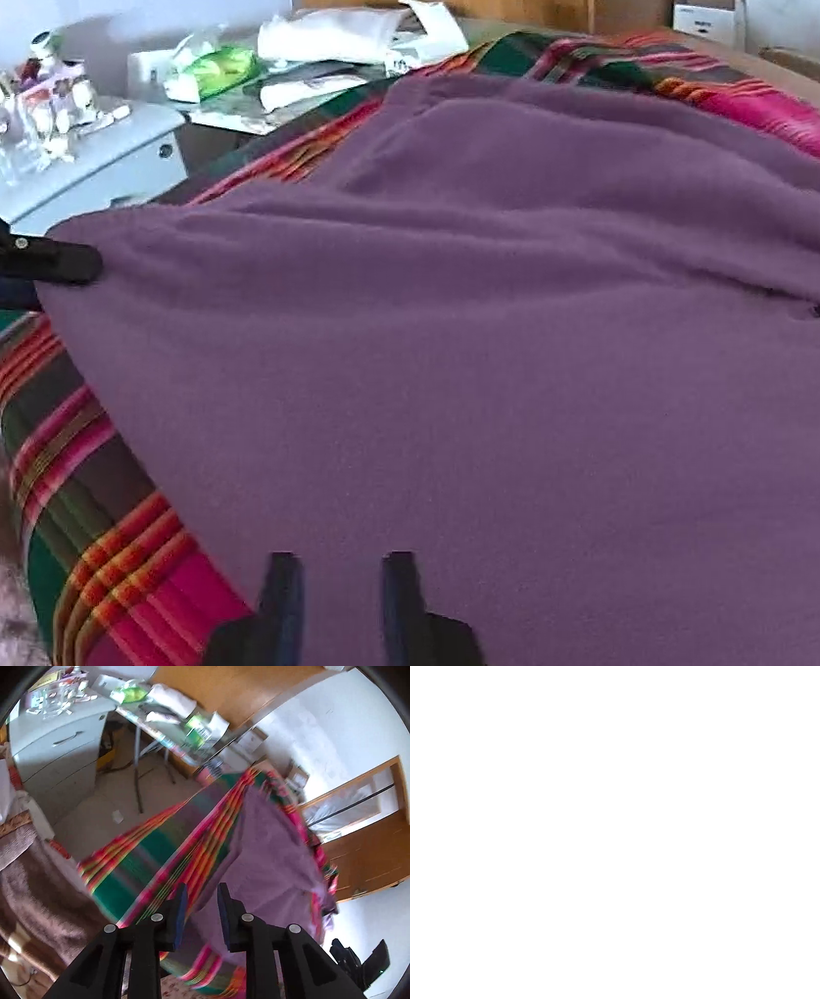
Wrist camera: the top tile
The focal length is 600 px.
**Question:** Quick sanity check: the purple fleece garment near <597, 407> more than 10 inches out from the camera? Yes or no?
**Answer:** No.

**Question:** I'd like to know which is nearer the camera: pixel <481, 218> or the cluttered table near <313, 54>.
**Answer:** Pixel <481, 218>.

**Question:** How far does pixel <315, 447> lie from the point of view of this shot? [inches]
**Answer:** Close to 7.3 inches.

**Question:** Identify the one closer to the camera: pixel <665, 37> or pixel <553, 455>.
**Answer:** That's pixel <553, 455>.

